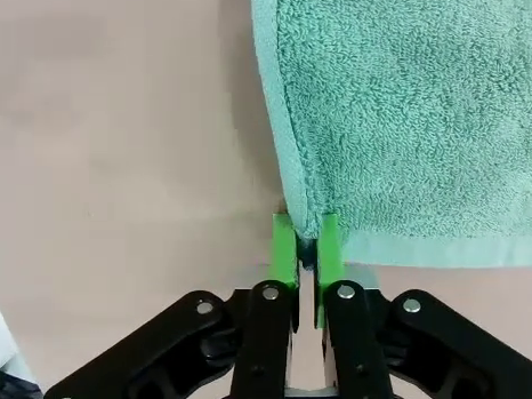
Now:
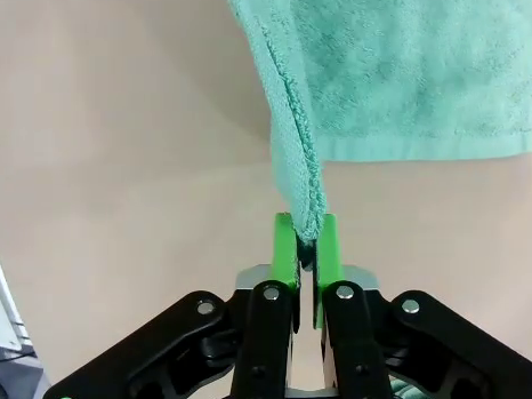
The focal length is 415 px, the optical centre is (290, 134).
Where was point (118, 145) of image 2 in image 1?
[184, 234]
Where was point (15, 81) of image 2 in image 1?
[12, 118]
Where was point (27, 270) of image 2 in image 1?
[51, 360]
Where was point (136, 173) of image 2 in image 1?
[213, 275]
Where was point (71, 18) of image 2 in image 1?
[101, 16]
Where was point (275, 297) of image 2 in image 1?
on the gripper
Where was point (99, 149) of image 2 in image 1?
[153, 236]
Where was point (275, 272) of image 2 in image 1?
on the gripper
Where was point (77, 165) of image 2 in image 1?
[116, 254]
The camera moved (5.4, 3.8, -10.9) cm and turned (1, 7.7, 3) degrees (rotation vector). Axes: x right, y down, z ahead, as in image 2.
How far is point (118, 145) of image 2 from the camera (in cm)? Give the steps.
In image 1: (184, 234)
Lens distortion: too large to triangulate
Estimated depth ≈ 26.1 cm
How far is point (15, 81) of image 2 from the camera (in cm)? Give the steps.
In image 1: (12, 118)
Lens distortion: too large to triangulate
Estimated depth ≈ 23.6 cm
